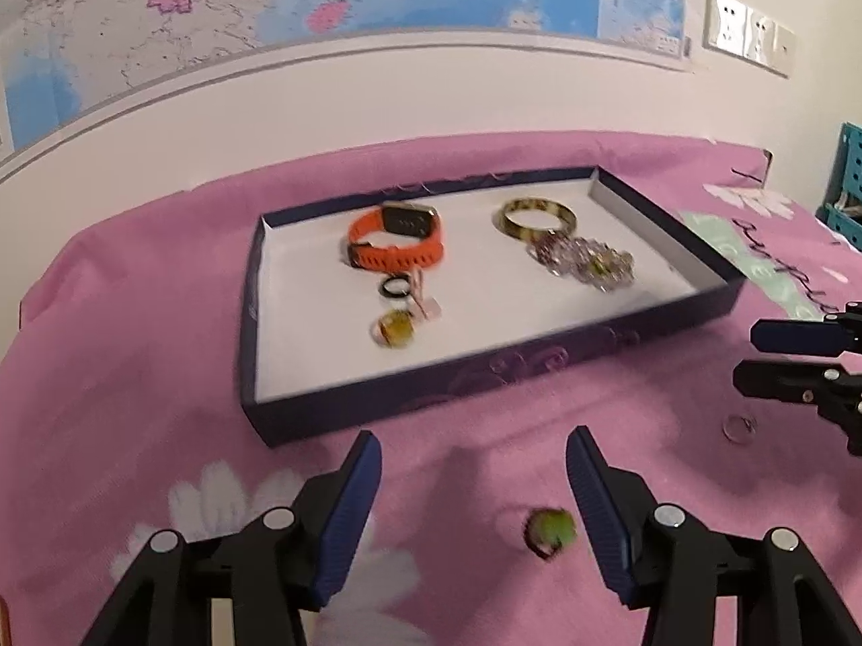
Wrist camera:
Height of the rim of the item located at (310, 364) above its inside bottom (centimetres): 2.9
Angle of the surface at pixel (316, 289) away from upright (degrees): 88
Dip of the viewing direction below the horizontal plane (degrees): 42
